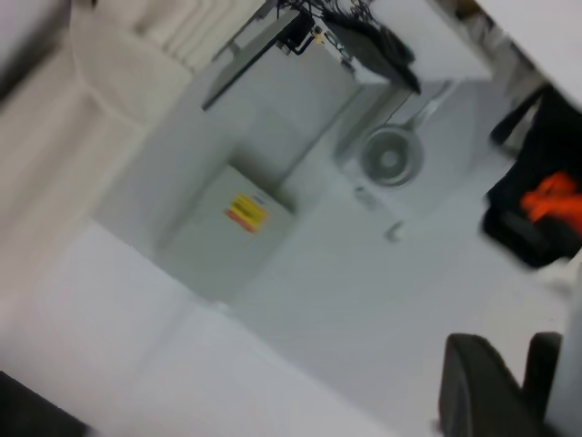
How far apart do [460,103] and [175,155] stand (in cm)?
150.8

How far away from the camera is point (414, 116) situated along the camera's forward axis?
267.1 cm

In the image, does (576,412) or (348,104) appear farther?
(348,104)

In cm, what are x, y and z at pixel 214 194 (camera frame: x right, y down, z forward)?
(-38.2, -15.5, 293.1)

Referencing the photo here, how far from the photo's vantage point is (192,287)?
9.919ft

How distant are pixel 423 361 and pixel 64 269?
206.6 cm

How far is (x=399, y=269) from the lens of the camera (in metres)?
3.099

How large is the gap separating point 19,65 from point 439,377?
9.829ft

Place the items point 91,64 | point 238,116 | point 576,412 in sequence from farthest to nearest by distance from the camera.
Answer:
point 238,116
point 91,64
point 576,412

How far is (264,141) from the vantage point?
293.9 centimetres

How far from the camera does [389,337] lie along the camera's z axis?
10.367ft

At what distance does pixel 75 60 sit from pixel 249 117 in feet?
7.458

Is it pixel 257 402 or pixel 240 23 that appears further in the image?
pixel 257 402

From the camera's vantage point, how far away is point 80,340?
3.079m

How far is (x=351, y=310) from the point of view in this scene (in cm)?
312.7

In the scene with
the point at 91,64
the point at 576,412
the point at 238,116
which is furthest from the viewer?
the point at 238,116

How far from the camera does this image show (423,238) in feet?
10.055

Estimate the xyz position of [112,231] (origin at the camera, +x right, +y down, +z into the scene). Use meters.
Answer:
(-0.935, 0.044, 2.987)

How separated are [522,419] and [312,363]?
3.174m

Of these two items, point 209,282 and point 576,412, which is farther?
point 209,282

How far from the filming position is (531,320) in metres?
3.165

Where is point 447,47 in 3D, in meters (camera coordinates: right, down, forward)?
(0.353, -0.384, 1.217)

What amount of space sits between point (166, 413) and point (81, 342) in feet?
2.058
